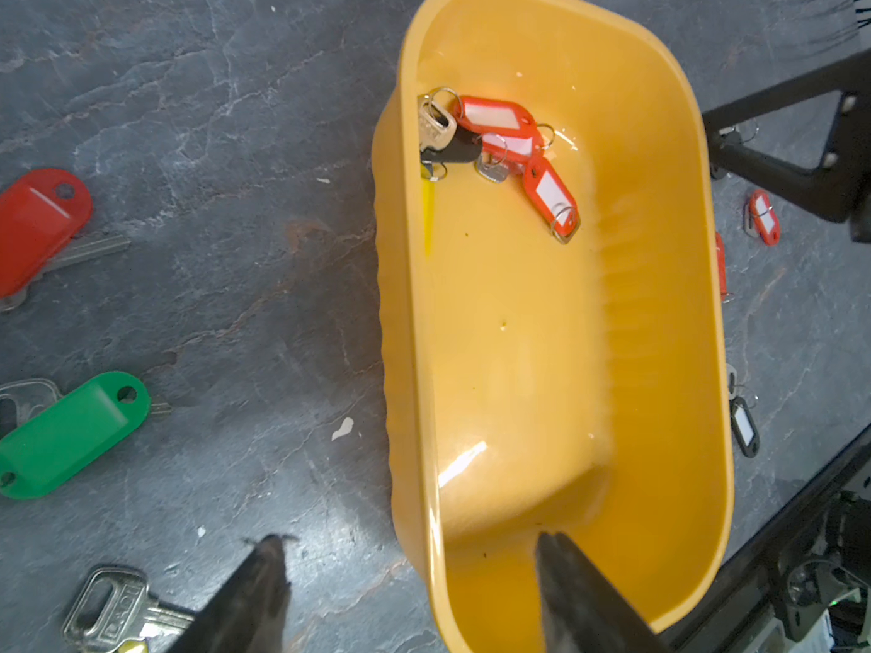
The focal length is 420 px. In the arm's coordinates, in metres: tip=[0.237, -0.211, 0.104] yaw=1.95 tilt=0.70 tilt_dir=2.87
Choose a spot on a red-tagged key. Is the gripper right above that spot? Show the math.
Red-tagged key: at (2, 247)
Where the gripper would land: (309, 452)
Offset right in the picture ≈ -0.102 m
Offset up in the picture ≈ 0.074 m
Picture right, in the arm's axes = (cos(yaw), sin(yaw)) = (cos(1.95), sin(1.95)) = (-0.370, 0.929)
Picture up, in the arm's axes = (-sin(yaw), cos(yaw)) = (-0.929, -0.370)
Move = offset right · picture right + offset up · picture up = -0.102 · (-0.370, 0.929) + 0.074 · (-0.929, -0.370) = (-0.031, -0.122) m
Target = tip + move = (0.237, -0.211) + (-0.031, -0.122) = (0.206, -0.333) m
Length of the move = √((-0.031)² + (-0.122)²) = 0.126 m
Lined up (within 0.02 m)? 0.126 ≥ 0.02, so no
